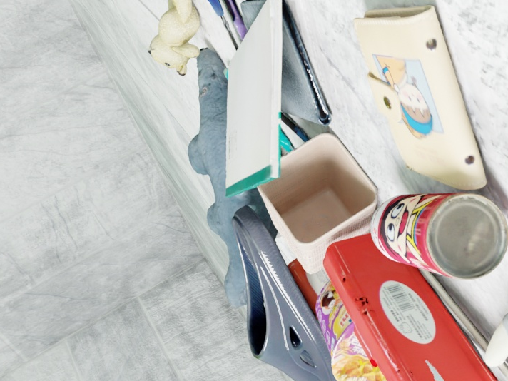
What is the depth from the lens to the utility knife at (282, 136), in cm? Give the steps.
Edges: (228, 68), (287, 152)
Real span parallel to the image plane ≈ 12.6 cm
Span in pixels = √((287 - 228)² + (152 - 68)²) = 103 px
Focal length ≈ 650 px
Distance from the camera = focal length · real span / span in pixels = 650 · 12.6 / 103 = 79.5 cm
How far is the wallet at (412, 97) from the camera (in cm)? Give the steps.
Edges: (393, 8), (448, 186)
Real span parallel to the image plane ≈ 11.8 cm
Span in pixels = √((448 - 393)² + (186 - 8)²) = 186 px
Distance from the camera = focal length · real span / span in pixels = 650 · 11.8 / 186 = 41.2 cm
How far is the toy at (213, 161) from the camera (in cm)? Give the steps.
Edges: (203, 49), (242, 306)
Real span parallel to the image plane ≈ 34.1 cm
Span in pixels = √((242 - 203)² + (306 - 49)²) = 260 px
Distance from the camera = focal length · real span / span in pixels = 650 · 34.1 / 260 = 85.2 cm
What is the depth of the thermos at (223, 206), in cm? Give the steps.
Edges: (203, 129), (274, 237)
Real span parallel to the image plane ≈ 19.2 cm
Span in pixels = √((274 - 203)² + (237 - 129)²) = 129 px
Distance from the camera = focal length · real span / span in pixels = 650 · 19.2 / 129 = 96.7 cm
